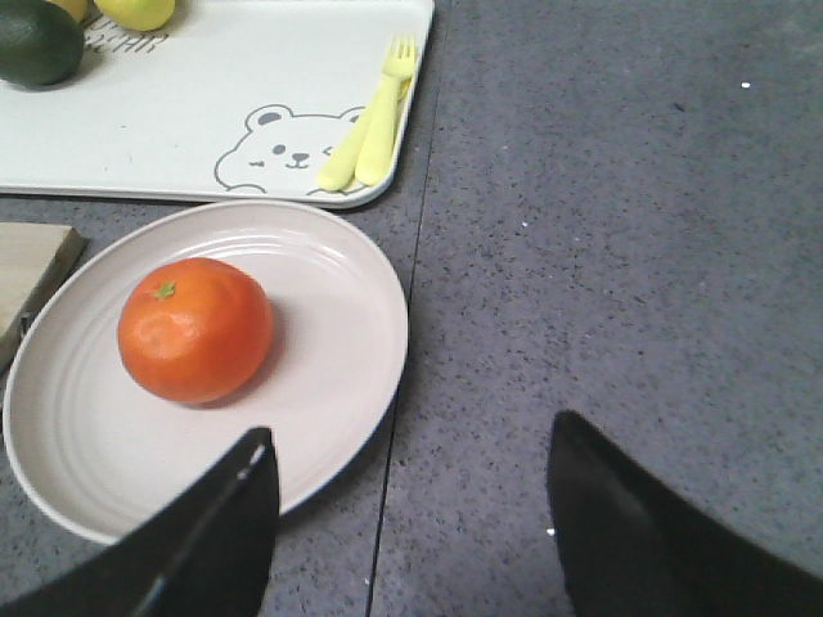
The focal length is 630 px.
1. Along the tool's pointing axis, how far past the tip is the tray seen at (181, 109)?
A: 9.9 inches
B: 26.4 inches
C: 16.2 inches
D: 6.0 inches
C
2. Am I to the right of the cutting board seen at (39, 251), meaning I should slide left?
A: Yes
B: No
A
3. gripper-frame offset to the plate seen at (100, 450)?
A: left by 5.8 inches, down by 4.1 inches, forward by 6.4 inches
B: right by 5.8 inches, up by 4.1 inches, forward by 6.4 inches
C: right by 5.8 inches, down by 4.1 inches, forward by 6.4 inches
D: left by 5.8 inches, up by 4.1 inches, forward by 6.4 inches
A
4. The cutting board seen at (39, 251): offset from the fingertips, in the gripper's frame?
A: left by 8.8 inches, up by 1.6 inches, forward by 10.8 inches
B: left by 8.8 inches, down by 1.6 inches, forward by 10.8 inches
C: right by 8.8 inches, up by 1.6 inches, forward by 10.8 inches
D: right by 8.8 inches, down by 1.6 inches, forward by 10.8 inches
B
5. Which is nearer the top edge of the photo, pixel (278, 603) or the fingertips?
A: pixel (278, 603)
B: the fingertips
B
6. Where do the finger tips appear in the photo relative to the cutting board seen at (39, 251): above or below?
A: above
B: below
B
